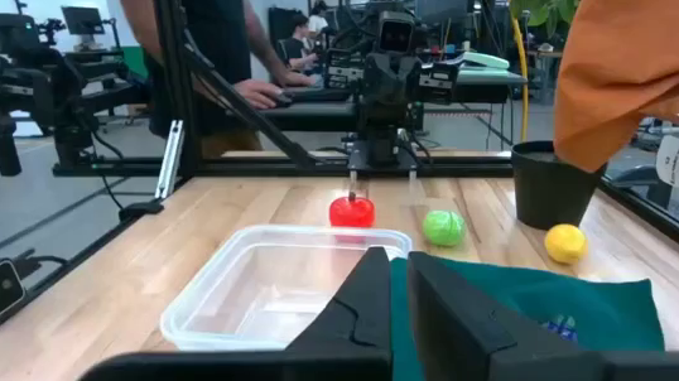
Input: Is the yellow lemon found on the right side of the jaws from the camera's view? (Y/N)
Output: Y
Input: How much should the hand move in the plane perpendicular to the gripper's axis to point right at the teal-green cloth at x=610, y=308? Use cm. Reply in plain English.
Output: Move 22.6 cm to the right and 17.0 cm down.
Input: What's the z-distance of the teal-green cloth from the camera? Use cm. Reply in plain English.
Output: About 37.5 cm.
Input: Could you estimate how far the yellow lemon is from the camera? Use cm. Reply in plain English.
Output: Maybe 45.3 cm.
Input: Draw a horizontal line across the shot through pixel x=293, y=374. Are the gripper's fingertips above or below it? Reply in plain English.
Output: In the shot, the gripper's fingertips are above pixel x=293, y=374.
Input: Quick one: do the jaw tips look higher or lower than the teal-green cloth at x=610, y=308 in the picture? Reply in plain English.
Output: In the picture, the jaw tips appear higher than the teal-green cloth at x=610, y=308.
